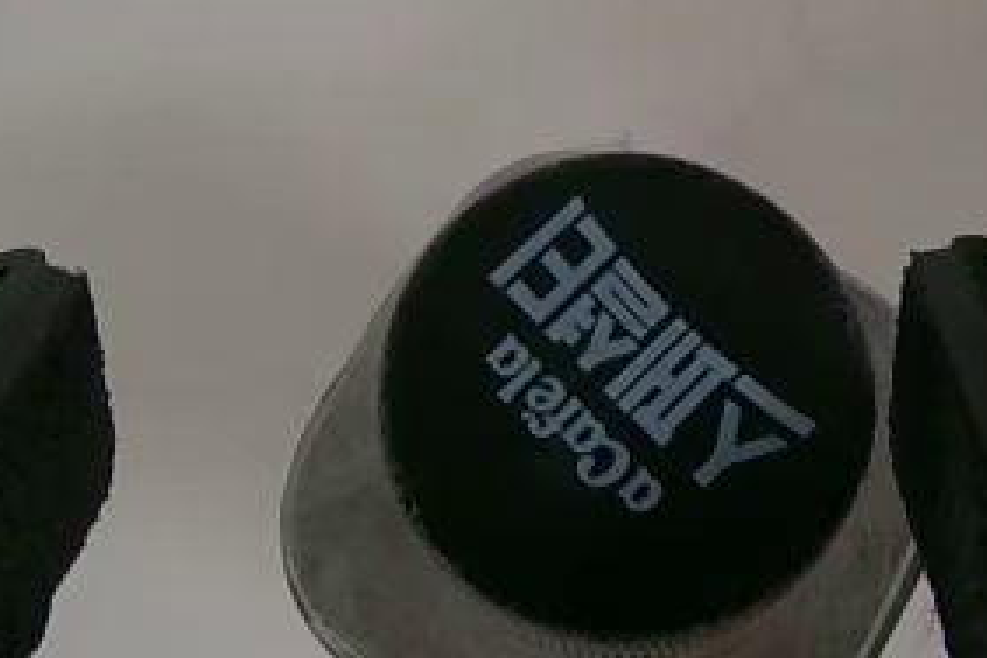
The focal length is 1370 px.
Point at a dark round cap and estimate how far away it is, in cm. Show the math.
Pixel: (628, 365)
Opposite edges: (383, 397), (873, 397)
Span in pixels = 873 - 383 = 490 px
True span ≈ 3.9 cm
Depth = focal length · true span / span in pixels = 1370 · 3.9 / 490 = 10.9 cm
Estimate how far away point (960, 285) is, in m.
0.11
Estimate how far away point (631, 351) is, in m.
0.11
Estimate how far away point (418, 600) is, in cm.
13.1
